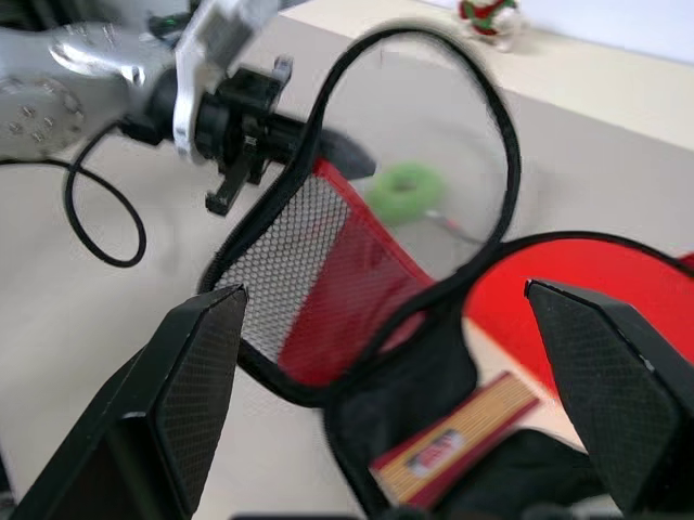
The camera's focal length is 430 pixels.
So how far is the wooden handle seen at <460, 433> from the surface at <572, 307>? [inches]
7 inches
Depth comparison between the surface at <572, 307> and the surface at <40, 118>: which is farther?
the surface at <40, 118>
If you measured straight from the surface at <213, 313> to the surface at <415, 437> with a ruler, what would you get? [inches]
8 inches
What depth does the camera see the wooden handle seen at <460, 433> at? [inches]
9 inches
